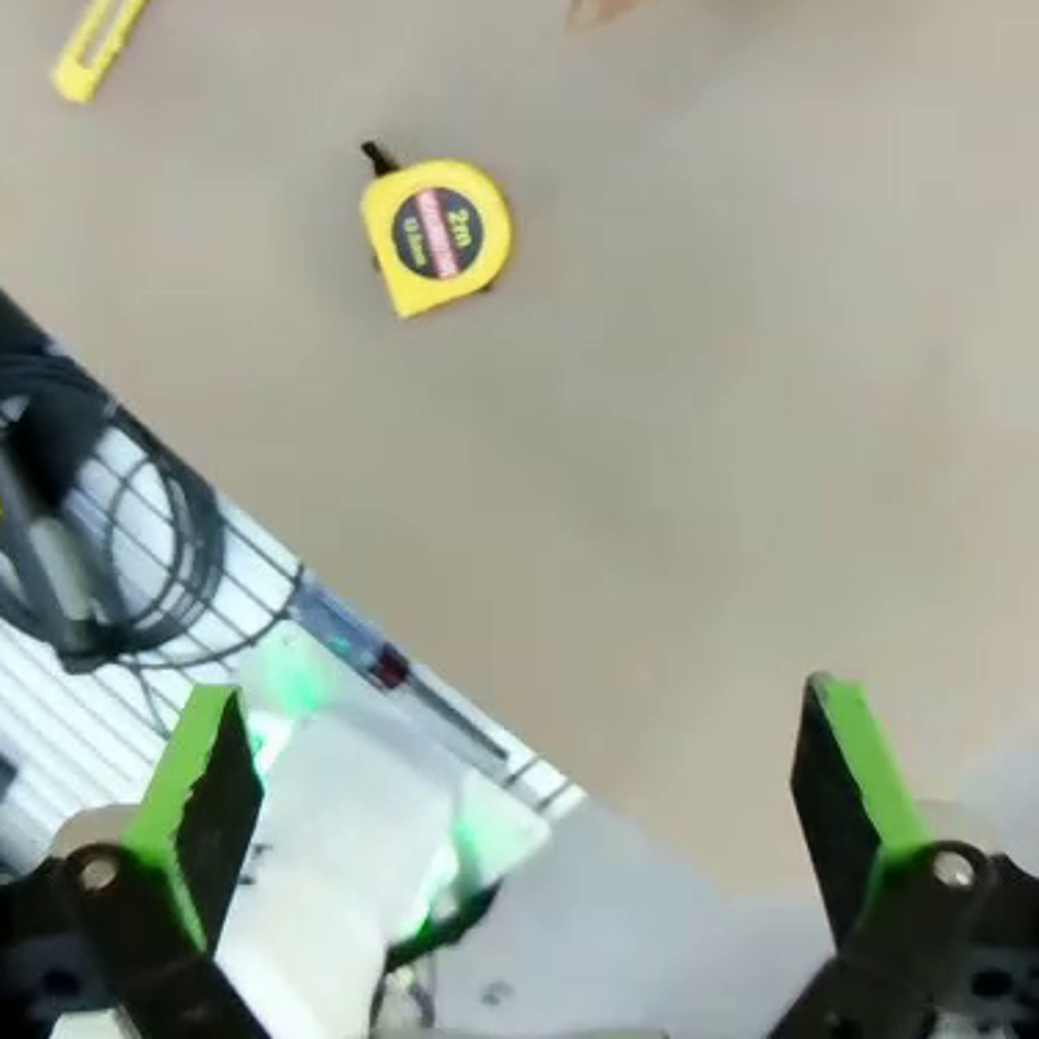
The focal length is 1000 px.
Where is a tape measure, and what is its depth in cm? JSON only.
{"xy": [439, 213], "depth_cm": 40.9}
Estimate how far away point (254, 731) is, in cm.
63.6
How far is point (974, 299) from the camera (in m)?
0.411
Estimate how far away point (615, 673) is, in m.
0.473
